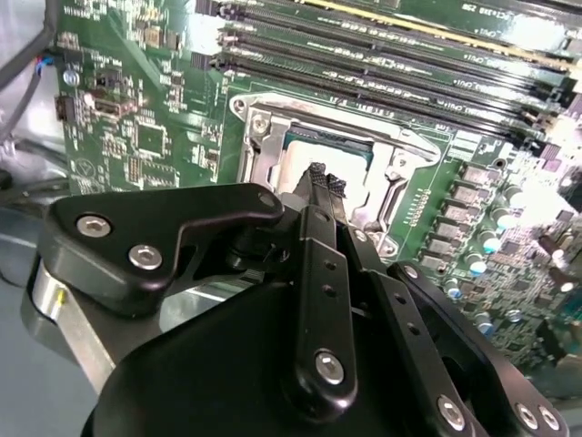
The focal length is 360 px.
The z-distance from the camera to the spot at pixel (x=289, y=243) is 11.1cm.
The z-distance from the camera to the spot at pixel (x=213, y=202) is 9.8cm.
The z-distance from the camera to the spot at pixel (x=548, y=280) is 19.2cm.
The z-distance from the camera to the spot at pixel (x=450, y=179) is 17.4cm.
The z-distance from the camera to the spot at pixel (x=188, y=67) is 16.9cm.
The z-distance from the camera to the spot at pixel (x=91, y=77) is 18.0cm.
